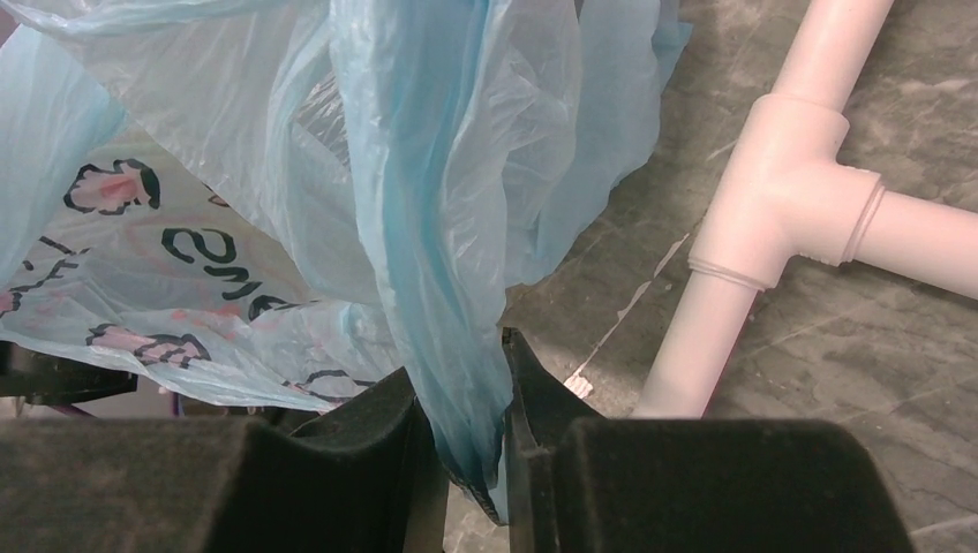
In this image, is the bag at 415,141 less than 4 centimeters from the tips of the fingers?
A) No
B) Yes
A
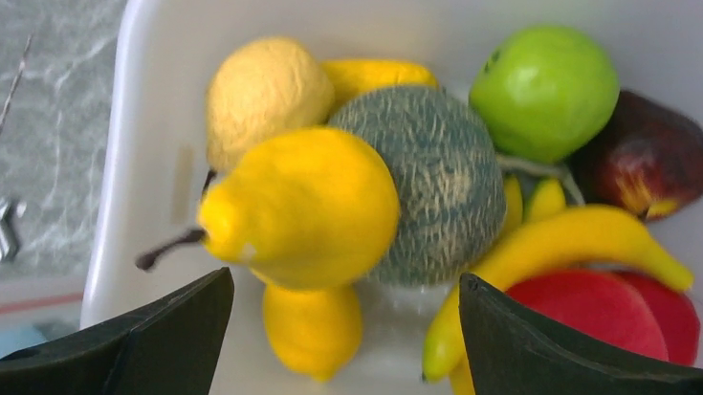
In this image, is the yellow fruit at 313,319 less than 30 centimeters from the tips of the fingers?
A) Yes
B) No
A
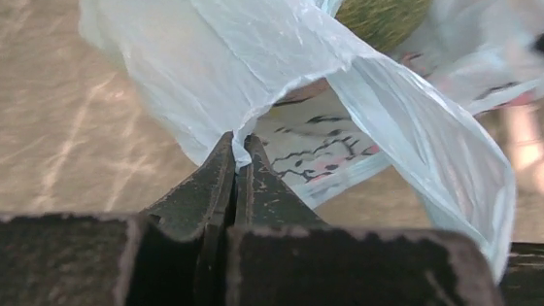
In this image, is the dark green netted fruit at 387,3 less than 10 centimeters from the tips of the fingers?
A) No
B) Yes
A
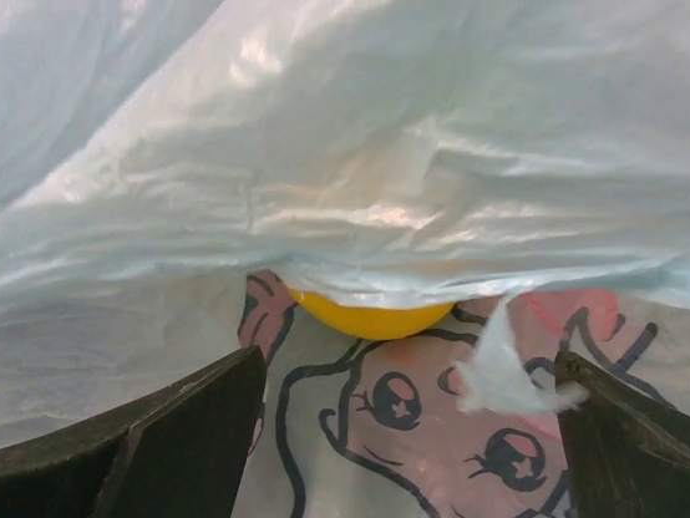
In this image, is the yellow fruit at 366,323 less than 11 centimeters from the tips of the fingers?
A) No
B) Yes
B
